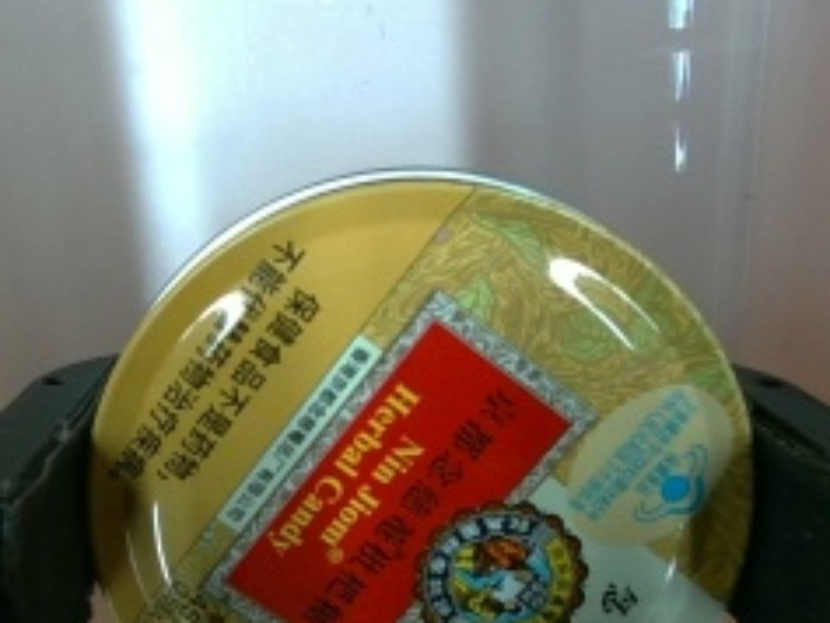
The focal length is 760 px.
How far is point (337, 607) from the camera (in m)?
0.072
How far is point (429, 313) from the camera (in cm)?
6.6
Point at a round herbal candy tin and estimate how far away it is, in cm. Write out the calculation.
Pixel: (422, 456)
Edges: (92, 470), (747, 470)
Size in the image = 747 − 92 = 655 px
Physical size ≈ 5.9 cm
Distance = focal length × physical size / size in the image = 760 × 5.9 / 655 = 6.8 cm
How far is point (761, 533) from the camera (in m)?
0.070
